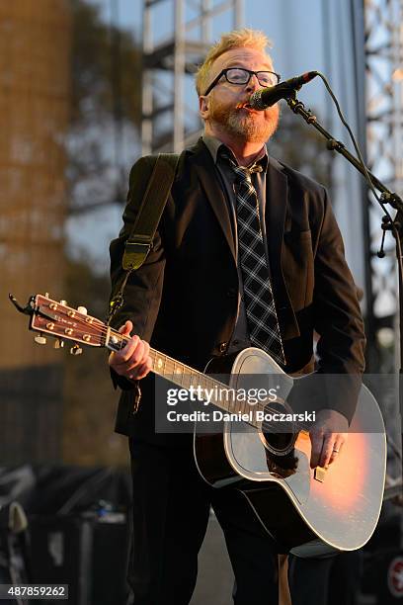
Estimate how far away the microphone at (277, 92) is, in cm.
588.7
